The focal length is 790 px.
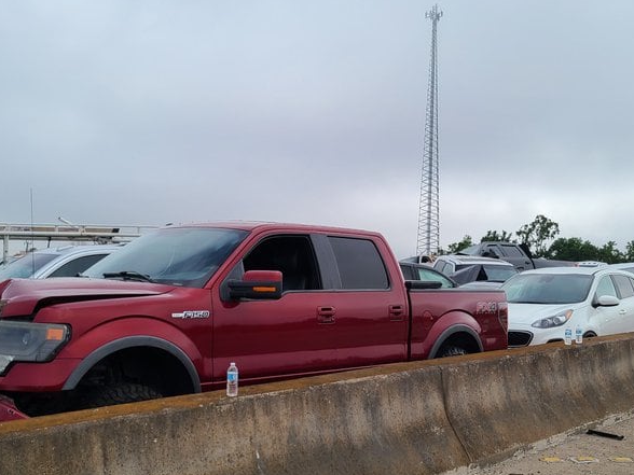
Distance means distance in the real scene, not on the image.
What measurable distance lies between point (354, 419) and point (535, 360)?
105 inches

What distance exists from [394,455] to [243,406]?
136cm

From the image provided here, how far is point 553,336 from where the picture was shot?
429 inches

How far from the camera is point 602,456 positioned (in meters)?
6.65

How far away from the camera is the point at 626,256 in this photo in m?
63.7

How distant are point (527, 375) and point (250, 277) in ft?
10.0

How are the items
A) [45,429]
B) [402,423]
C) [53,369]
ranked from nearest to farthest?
1. [45,429]
2. [53,369]
3. [402,423]

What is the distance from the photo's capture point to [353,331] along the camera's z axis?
660 centimetres

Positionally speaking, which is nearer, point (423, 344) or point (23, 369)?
point (23, 369)

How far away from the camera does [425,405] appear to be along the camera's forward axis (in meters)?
5.96

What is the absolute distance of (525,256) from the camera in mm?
28222

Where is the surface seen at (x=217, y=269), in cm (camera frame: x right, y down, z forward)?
(-73, 24, 587)

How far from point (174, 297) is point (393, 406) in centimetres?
174

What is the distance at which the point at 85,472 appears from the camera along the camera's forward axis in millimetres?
3863

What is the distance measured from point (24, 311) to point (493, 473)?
11.8 feet

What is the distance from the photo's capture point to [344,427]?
526 cm

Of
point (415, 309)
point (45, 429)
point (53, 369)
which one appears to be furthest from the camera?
point (415, 309)

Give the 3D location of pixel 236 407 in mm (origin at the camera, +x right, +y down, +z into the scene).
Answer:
(-468, 997, 4640)

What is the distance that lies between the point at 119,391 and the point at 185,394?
458 millimetres

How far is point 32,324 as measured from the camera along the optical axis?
4.97 meters

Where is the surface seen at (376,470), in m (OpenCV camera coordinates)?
(0.40, 1.56, 5.28)

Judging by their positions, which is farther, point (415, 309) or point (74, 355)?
point (415, 309)

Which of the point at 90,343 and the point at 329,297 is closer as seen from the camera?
the point at 90,343
